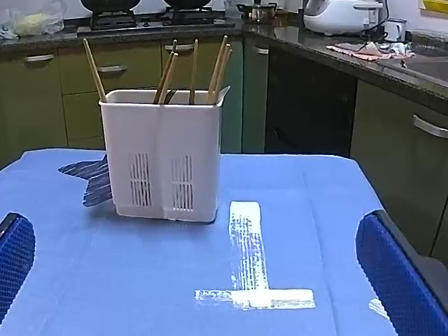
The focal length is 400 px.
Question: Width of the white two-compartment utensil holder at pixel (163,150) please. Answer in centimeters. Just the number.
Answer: 14.0

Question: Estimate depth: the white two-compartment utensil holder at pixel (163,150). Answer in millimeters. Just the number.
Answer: 476

